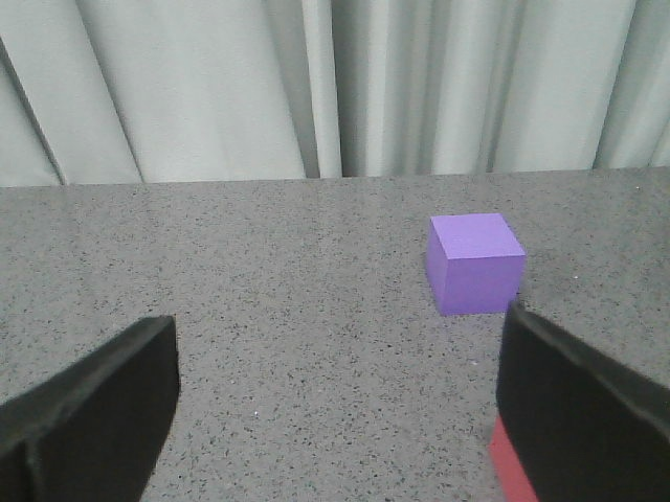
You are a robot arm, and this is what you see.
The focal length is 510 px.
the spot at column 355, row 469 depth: 319 mm.
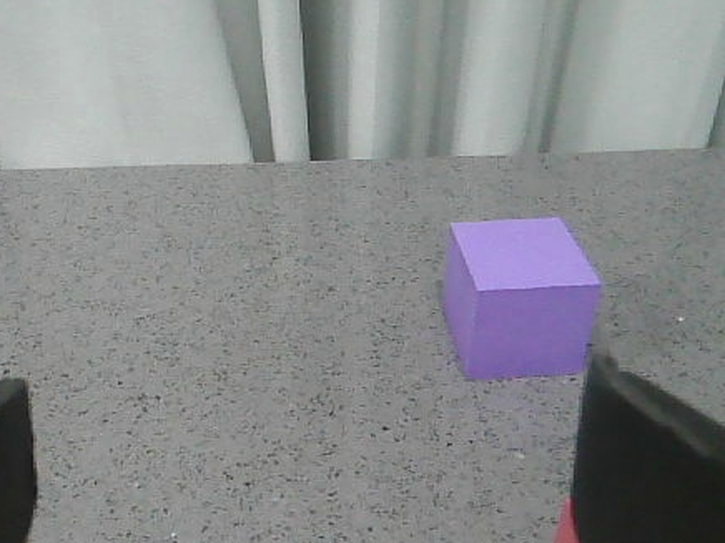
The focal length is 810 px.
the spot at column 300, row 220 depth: 555 mm.
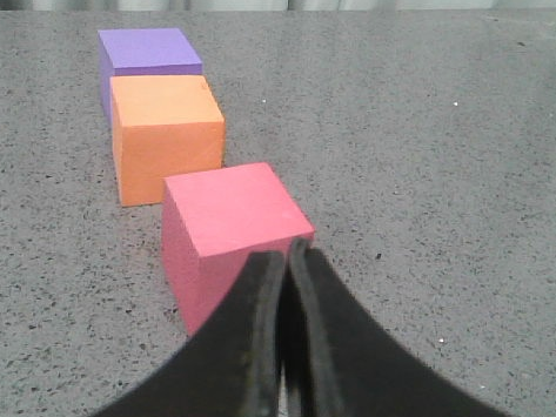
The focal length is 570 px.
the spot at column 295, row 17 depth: 643 mm.
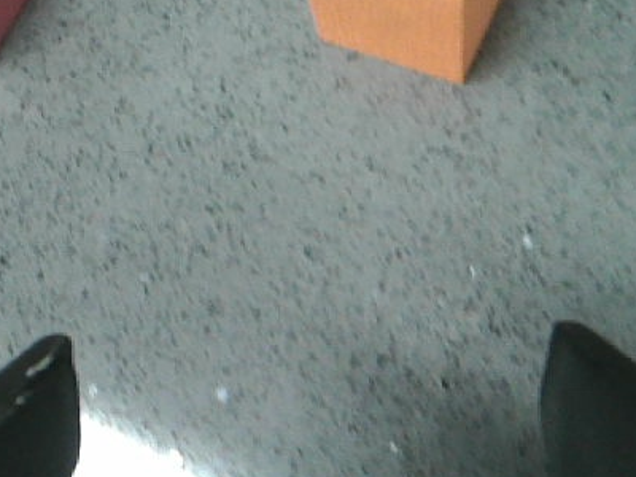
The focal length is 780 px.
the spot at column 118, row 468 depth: 273 mm.
